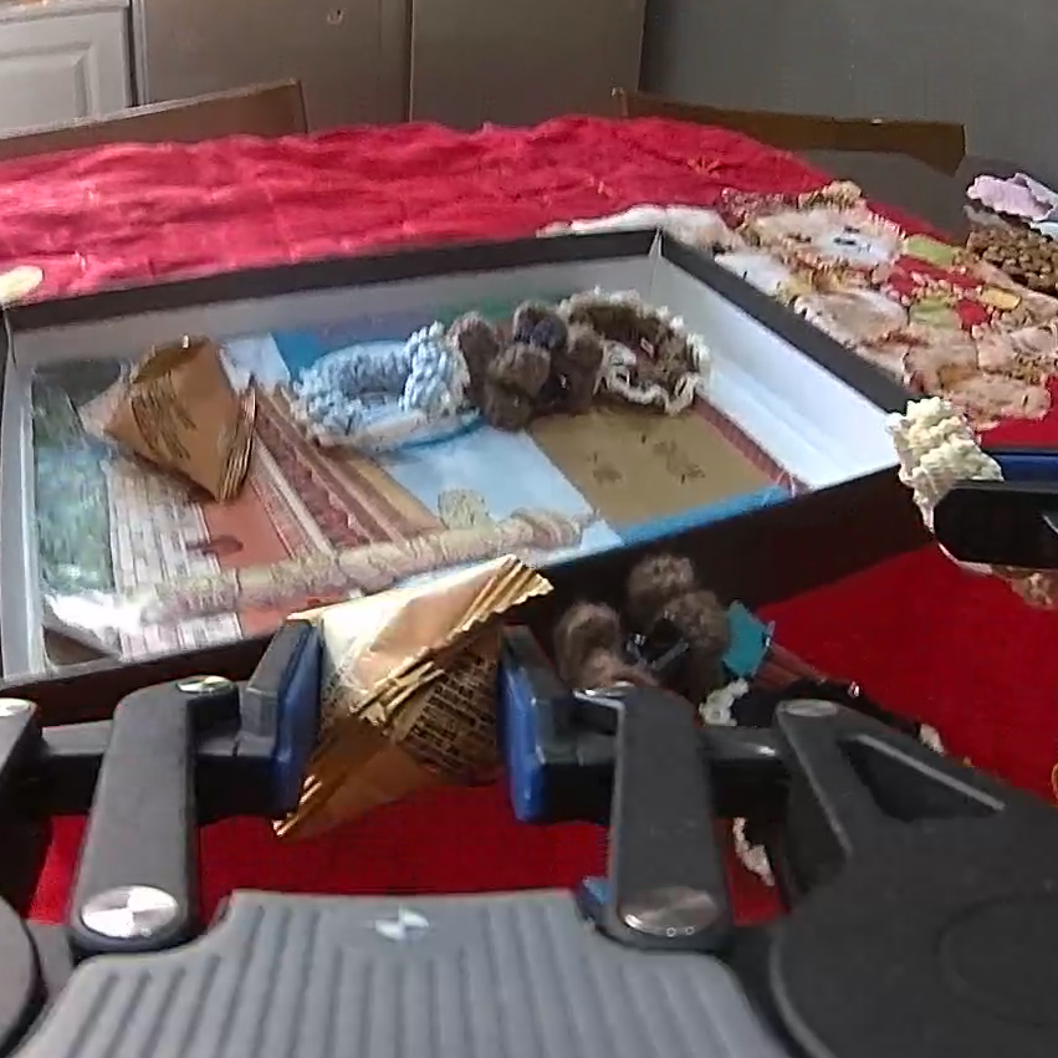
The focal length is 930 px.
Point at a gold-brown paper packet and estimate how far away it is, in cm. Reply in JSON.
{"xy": [178, 414], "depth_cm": 30.0}
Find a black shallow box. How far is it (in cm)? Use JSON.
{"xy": [821, 403], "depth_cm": 35.6}
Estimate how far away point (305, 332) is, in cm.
40.2
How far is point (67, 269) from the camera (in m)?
0.48
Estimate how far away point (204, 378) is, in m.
0.30
